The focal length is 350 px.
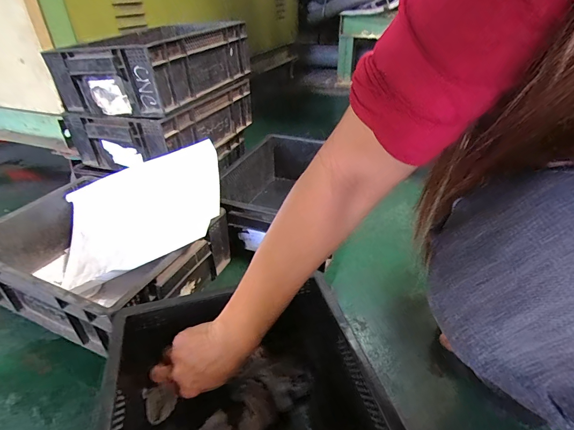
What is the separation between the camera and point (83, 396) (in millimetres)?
429

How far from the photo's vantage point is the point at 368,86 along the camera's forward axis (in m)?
0.239

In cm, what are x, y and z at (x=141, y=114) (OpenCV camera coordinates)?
(-25.8, -17.9, 61.4)

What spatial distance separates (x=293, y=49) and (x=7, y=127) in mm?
1219

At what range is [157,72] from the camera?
569 millimetres

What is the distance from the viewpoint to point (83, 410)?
1.359 feet

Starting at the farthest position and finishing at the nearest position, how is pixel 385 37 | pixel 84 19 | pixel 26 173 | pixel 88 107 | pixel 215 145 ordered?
1. pixel 26 173
2. pixel 84 19
3. pixel 215 145
4. pixel 88 107
5. pixel 385 37

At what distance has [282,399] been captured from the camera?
15.47 inches

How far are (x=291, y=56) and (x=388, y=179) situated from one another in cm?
153.7

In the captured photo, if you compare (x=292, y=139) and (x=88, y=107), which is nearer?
(x=88, y=107)

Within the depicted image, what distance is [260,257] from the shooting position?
13.41 inches

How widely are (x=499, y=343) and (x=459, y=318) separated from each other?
0.021 meters

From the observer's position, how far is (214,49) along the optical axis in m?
0.697

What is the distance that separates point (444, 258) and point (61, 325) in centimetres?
53.6

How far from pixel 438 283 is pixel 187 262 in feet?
1.247

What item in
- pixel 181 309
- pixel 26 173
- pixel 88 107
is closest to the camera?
pixel 181 309

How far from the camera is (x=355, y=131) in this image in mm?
267

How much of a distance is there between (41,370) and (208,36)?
0.620m

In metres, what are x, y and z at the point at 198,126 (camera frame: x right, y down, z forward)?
(-0.178, -0.178, 0.694)

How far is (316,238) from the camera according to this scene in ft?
1.032

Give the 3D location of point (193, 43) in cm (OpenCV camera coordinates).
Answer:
(-17.1, -31.5, 63.3)

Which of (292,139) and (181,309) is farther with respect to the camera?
(292,139)

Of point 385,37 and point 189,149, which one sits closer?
point 385,37
